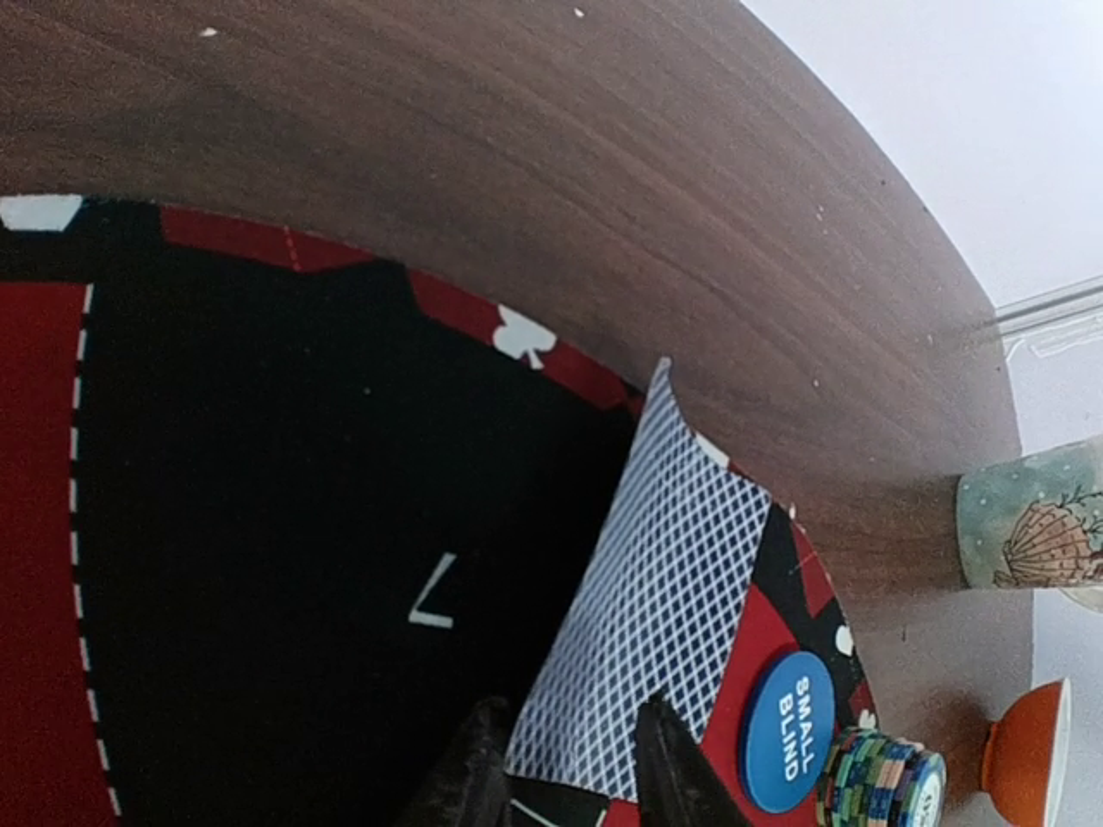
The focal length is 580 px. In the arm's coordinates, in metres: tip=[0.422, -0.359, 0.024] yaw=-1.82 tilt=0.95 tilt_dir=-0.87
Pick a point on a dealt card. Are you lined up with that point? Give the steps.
Dealt card: pixel (645, 603)
Going straight down, the gripper lands at: (542, 719)
Error right in the picture ≈ 0.026 m
Error up in the picture ≈ 0.022 m
Picture right, in the arm's axes = (cos(yaw), sin(yaw)) = (cos(-1.82), sin(-1.82)) = (-0.247, -0.969)
Picture up, in the arm's axes = (-sin(yaw), cos(yaw)) = (0.969, -0.247)
Move = error right * picture right + error up * picture up = 0.026 * (-0.247, -0.969) + 0.022 * (0.969, -0.247) = (0.015, -0.031) m
New position = tip + move = (0.422, -0.359) + (0.015, -0.031) = (0.437, -0.390) m
Distance to move = sqrt(0.015^2 + (-0.031)^2) = 0.034 m
Lined up (within 0.02 m)? 0.034 >= 0.02, so no
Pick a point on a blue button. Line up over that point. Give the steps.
Blue button: pixel (783, 733)
Going straight down, the gripper lands at: (542, 719)
Error right in the picture ≈ 0.080 m
Error up in the picture ≈ -0.018 m
Picture right, in the arm's axes = (cos(yaw), sin(yaw)) = (cos(-1.82), sin(-1.82)) = (-0.247, -0.969)
Picture up, in the arm's axes = (-sin(yaw), cos(yaw)) = (0.969, -0.247)
Move = error right * picture right + error up * picture up = 0.080 * (-0.247, -0.969) + (-0.018) * (0.969, -0.247) = (-0.037, -0.073) m
New position = tip + move = (0.422, -0.359) + (-0.037, -0.073) = (0.385, -0.432) m
Distance to move = sqrt((-0.037)^2 + (-0.073)^2) = 0.082 m
Lined up before the move (within 0.02 m)? 0.082 >= 0.02, so no
